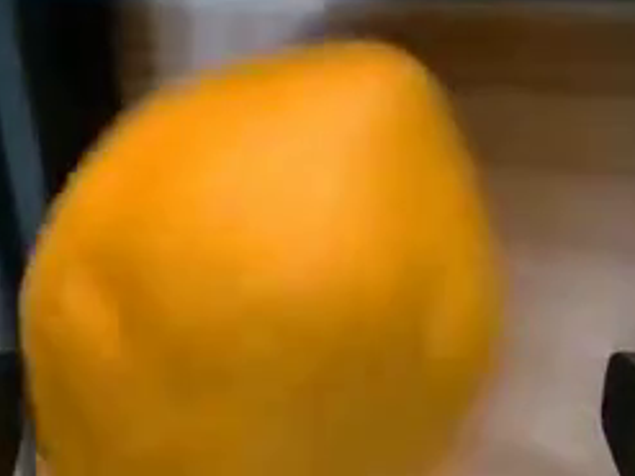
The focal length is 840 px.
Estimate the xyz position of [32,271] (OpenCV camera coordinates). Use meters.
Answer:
(-0.033, 0.004, 0.095)

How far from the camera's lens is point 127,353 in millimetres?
86

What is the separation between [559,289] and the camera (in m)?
0.115

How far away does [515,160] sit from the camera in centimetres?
11.0

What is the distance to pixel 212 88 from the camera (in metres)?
0.092

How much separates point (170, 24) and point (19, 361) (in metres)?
0.054

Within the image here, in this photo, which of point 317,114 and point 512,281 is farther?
point 512,281

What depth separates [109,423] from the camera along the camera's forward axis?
0.290 feet

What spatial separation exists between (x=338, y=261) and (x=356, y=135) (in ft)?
0.044

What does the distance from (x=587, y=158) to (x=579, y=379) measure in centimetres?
3.3

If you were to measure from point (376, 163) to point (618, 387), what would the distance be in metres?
0.047

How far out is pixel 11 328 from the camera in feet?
0.457

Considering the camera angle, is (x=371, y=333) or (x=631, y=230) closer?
(x=371, y=333)

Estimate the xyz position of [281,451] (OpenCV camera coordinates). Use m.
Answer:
(-0.004, 0.022, 0.087)

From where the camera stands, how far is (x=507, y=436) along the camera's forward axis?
0.129m

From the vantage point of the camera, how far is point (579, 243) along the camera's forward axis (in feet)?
0.363

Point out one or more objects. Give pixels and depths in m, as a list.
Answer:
- orange fruit (255, 338): 0.082 m
